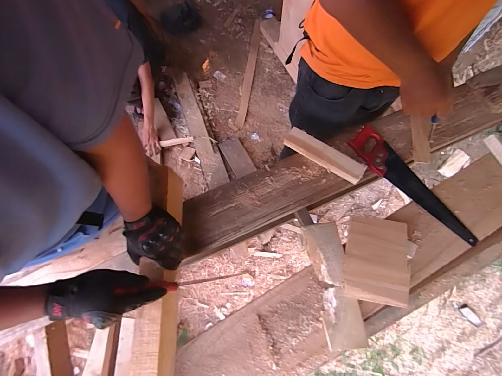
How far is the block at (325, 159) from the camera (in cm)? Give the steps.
Edge pixels: (286, 134), (362, 176)
Actual size: about 25.4 cm
Apparent size = sqrt((362 - 286)^2 + (176 - 134)^2) = 87 px
Focal length: about 250 px
Depth = focal length * actual size / apparent size = 250 * 25.4 / 87 = 73.0 cm
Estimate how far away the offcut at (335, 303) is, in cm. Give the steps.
Edge pixels: (318, 223), (350, 350)
Actual size: about 32.2 cm
Apparent size = sqrt((350 - 318)^2 + (350 - 223)^2) = 131 px
Depth = focal length * actual size / apparent size = 250 * 32.2 / 131 = 61.5 cm
